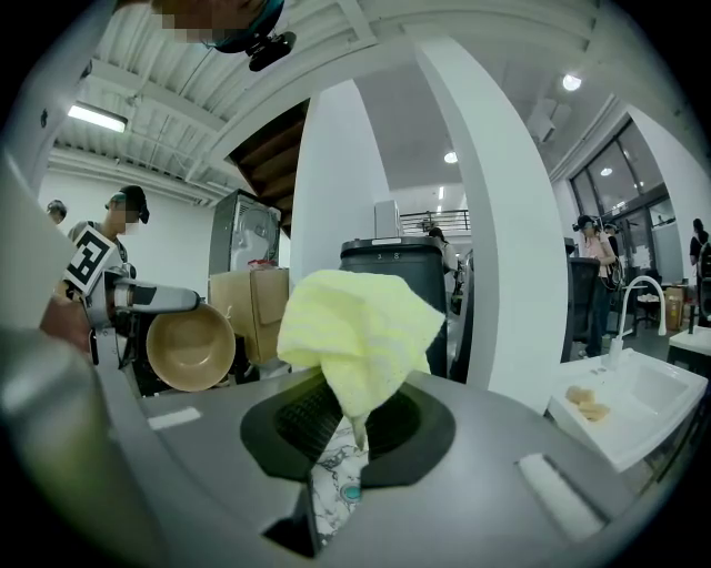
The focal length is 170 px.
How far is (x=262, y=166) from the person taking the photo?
172.7 cm

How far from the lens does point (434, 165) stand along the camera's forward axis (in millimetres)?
4339

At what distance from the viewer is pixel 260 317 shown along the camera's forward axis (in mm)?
716

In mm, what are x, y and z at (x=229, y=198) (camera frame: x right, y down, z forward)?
(-1202, -803, 1284)

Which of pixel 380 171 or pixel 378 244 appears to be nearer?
pixel 378 244

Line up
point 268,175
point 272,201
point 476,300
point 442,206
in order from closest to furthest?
point 476,300 < point 268,175 < point 272,201 < point 442,206

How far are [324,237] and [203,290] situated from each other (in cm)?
283.7

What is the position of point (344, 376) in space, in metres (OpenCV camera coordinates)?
(-0.005, 0.049, 0.079)

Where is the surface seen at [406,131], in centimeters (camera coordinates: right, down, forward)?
(131.7, -387.6, 334.8)

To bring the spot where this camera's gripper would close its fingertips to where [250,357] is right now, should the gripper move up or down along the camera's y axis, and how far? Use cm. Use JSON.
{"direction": "down", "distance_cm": 33.9}

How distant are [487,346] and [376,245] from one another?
22.63 inches

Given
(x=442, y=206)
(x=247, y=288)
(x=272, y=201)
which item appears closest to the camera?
(x=247, y=288)

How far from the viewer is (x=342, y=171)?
1.238m

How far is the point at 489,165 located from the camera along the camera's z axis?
1.046 feet

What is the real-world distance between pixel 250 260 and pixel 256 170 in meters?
1.376

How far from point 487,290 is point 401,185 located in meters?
6.287

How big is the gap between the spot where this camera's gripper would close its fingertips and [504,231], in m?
0.454

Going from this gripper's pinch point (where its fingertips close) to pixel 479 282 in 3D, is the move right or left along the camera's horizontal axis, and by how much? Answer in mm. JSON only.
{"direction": "right", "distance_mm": 420}

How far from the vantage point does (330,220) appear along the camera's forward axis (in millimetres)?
1081

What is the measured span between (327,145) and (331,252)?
2.638 feet

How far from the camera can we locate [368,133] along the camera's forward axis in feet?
6.427

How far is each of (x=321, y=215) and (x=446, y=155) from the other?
17.162ft

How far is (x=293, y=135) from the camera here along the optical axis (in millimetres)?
1366

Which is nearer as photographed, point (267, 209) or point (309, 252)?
point (309, 252)

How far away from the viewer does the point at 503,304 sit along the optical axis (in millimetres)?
313

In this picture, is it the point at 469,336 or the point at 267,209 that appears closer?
the point at 469,336

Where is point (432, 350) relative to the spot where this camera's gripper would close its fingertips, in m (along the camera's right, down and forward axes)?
(0.363, 0.261, 0.588)
